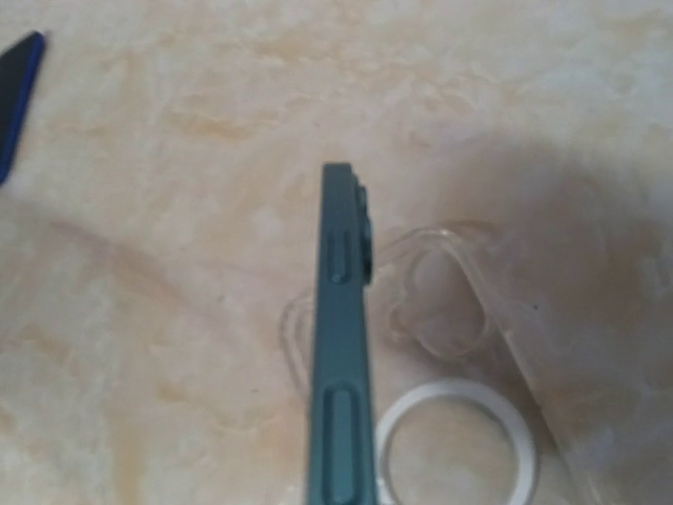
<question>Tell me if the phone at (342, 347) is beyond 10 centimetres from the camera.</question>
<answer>no</answer>
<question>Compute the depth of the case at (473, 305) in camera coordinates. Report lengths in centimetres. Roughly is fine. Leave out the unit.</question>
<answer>18</answer>
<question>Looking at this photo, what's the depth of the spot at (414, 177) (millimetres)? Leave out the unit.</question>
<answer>209</answer>
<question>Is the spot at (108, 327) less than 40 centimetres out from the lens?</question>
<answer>yes</answer>
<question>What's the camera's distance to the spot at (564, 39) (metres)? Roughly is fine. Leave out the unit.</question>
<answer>0.20</answer>
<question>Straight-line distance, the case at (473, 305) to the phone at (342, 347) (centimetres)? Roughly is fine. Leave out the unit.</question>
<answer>12</answer>
